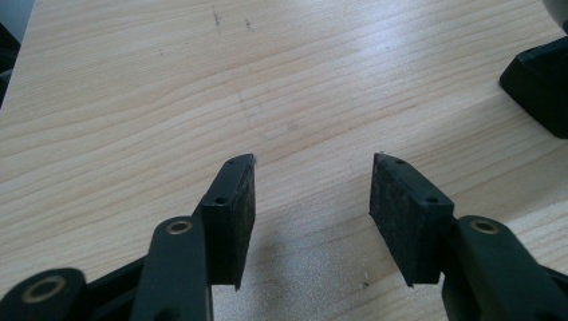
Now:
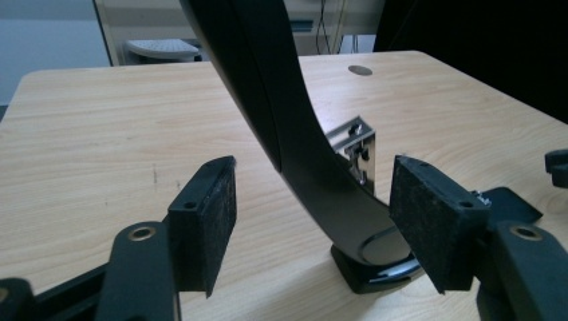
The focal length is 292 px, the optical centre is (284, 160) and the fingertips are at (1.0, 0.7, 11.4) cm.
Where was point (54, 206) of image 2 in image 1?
[103, 64]
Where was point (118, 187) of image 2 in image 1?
[173, 36]
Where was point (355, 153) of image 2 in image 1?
out of view
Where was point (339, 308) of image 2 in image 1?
[535, 159]
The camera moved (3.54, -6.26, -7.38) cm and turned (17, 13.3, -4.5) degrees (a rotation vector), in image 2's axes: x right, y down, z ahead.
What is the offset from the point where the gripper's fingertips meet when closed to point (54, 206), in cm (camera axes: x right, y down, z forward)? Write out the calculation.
Same point in image 1: (103, 64)
Lens distortion: small
With the camera's turn undone = (103, 64) rotated by (-17, -13.3, 4.5) degrees = (15, 127)
Disparity in y = 127 - 206 = -79 px
Pixels from centre = 127 - 160 = -33 px
Depth = (focal length * move down - pixels from centre * move ahead) / disparity = (292 * (-6.26) - (-33) * (-7.38)) / (-79) = (-1827.92 - 243.54) / (-79) = -2071.46 / (-79) = 26.2 cm
Right of the camera: about -20.9 cm
Down from the camera: about 4.2 cm
Offset = (right, down, depth) - fingertips = (-20.9, 4.2, 26.2) - (1.0, 0.7, 11.4) = (-21.9, 3.5, 14.8) cm
Between the fingers? no
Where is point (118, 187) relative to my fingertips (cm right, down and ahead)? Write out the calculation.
Same point in image 1: (173, 36)
Lens distortion: small
With the camera's turn undone = (173, 36) rotated by (-17, -13.3, 4.5) degrees = (108, 110)
Disparity in y = 110 - 187 = -77 px
Pixels from centre = 110 - 160 = -50 px
Depth = (focal length * move down - pixels from centre * move ahead) / disparity = (292 * (-6.26) - (-50) * (-7.38)) / (-77) = (-1827.92 - 369) / (-77) = -2196.92 / (-77) = 28.5 cm
Right of the camera: about -16.3 cm
Down from the camera: about 2.7 cm
Offset = (right, down, depth) - fingertips = (-16.3, 2.7, 28.5) - (1.0, 0.7, 11.4) = (-17.3, 2.0, 17.1) cm
Between the fingers? no
